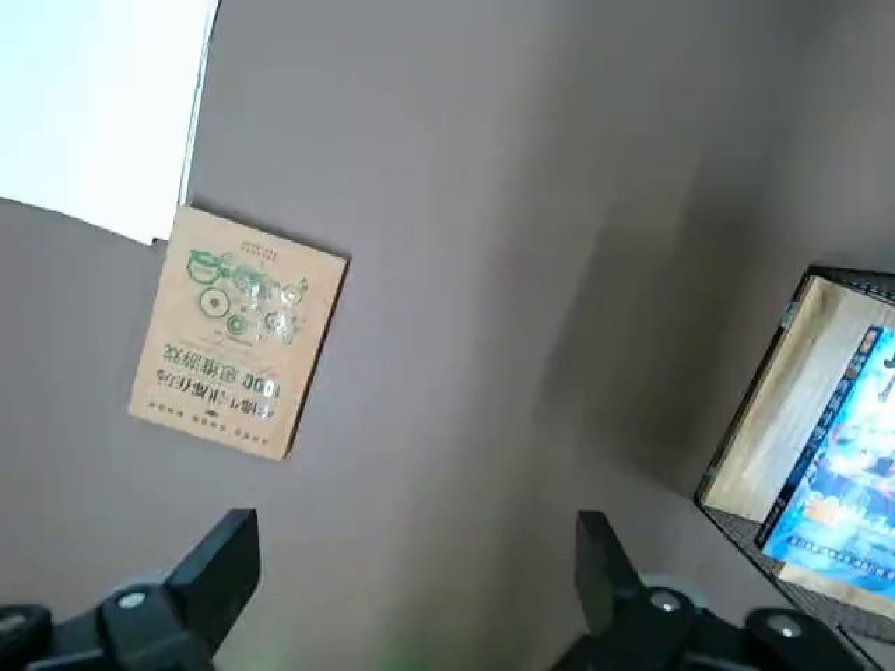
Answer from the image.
In this camera frame, the fingers aim at the tan book @ (246, 297) once they move up.
With the gripper as reference, the tan book @ (246, 297) sits to the left.
The approach depth from the fingertips to the tan book @ (246, 297) is about 0.40 m.
